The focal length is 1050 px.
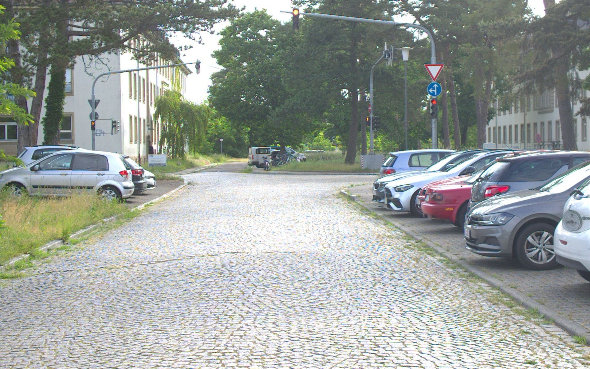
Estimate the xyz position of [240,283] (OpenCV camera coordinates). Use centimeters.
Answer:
(-58, 113, 1171)

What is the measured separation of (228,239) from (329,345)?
9.36 metres

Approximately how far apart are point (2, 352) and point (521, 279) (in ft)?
22.3

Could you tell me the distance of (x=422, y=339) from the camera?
836 cm

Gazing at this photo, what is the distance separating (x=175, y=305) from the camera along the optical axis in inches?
407

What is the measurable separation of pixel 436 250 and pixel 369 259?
7.61 ft

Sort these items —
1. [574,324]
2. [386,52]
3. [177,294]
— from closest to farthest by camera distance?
[574,324] → [177,294] → [386,52]

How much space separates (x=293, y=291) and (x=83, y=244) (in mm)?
7559

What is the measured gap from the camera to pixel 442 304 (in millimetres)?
10473

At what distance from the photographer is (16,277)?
13027 millimetres

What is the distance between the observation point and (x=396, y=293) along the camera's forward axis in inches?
439

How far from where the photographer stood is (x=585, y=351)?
27.7ft

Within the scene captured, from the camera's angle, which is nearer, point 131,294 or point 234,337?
point 234,337

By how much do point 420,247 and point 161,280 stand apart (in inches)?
244

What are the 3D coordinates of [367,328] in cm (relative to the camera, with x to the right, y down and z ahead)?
(63, 123, 886)

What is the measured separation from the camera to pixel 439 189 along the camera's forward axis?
1935cm

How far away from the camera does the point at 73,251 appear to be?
54.3ft

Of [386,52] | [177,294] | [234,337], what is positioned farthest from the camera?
[386,52]

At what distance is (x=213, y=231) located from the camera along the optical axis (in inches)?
754

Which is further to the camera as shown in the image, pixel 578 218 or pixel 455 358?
pixel 578 218

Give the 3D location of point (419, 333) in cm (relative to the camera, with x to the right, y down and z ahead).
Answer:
(106, 127, 881)

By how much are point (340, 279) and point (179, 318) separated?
3314mm

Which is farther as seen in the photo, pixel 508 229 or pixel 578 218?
pixel 508 229
